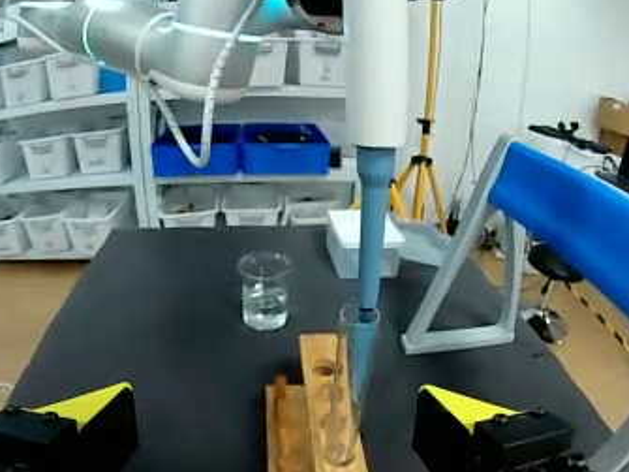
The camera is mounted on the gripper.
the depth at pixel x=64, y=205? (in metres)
That's 1.930 metres.
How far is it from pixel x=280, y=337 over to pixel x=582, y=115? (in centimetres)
327.0 centimetres
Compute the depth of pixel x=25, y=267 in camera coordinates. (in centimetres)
Depth: 192.1 centimetres.
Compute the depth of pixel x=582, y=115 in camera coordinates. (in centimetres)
Somewhere near 258.4 centimetres.
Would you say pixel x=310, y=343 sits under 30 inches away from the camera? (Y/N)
Y
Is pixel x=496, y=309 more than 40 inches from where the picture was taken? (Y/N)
N
